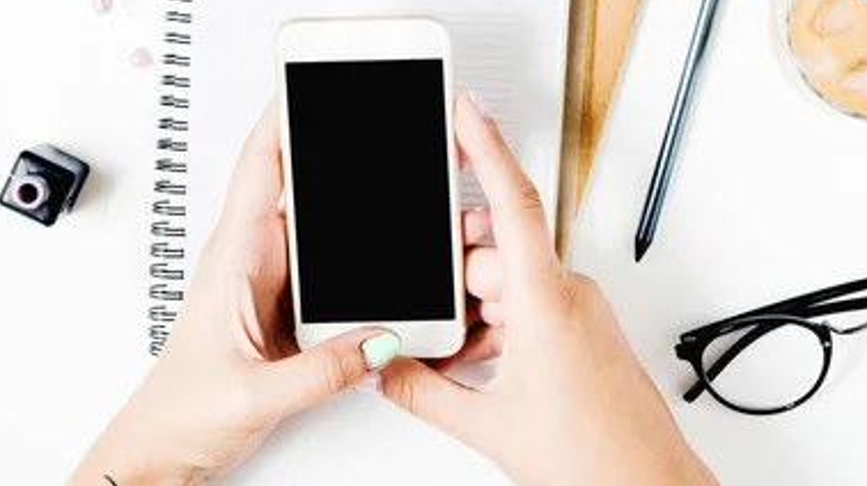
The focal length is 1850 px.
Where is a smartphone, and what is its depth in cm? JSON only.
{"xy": [372, 182], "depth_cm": 72.8}
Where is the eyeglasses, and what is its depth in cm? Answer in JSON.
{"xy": [806, 342], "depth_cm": 76.7}
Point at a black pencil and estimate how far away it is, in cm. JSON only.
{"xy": [684, 92], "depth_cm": 75.5}
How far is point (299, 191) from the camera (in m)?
0.727
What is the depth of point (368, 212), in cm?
72.9
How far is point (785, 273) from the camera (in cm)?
76.6
